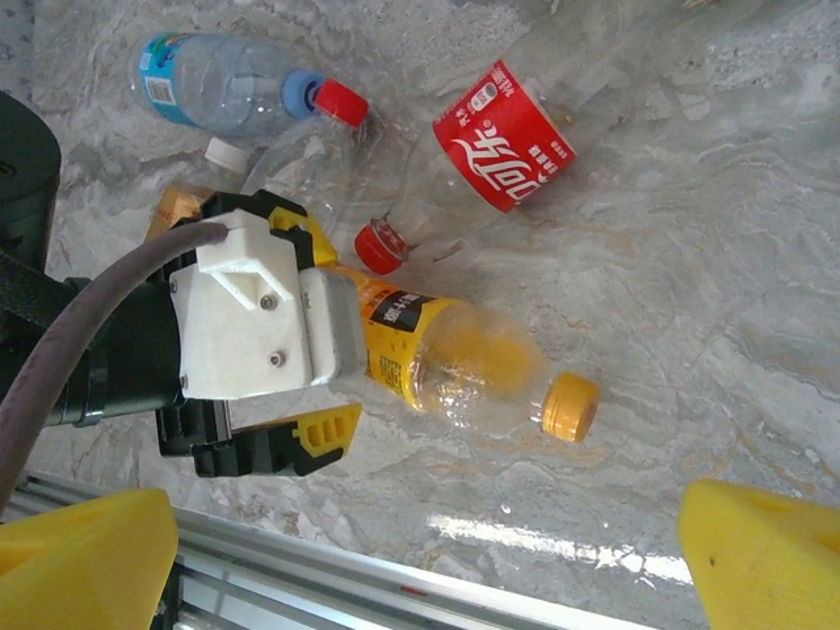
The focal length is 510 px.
Q: How far should I advance the hand so its fingertips are level with the blue-labelled bottle at 211,85?
A: ~0.331 metres
Q: How far away is the red-labelled bottle at 505,131 from the hand's fingertips?
A: ~0.189 metres
Q: Compared with the jaws, is the blue-labelled bottle at 211,85 on the left or the right?
A: left
